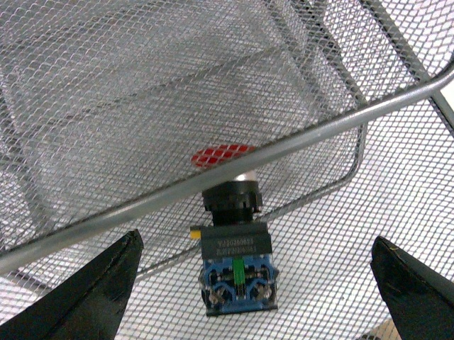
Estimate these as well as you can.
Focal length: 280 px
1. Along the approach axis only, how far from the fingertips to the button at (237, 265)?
0.5 inches
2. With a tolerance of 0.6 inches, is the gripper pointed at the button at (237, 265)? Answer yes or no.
no
